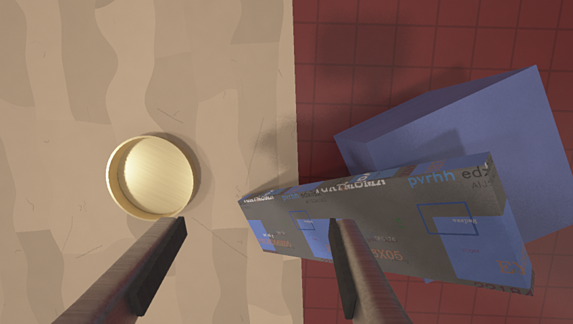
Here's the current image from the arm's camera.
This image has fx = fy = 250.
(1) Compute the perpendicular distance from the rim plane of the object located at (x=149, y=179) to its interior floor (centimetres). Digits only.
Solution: 0.8
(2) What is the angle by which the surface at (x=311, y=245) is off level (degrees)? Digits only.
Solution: 46
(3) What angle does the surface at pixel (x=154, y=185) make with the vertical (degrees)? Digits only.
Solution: 90
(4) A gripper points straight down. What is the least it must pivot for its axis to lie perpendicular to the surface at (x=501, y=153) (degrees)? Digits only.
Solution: 0
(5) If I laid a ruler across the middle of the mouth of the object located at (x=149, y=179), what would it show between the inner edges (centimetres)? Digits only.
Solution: 6.2
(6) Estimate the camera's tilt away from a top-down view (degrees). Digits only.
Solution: 8
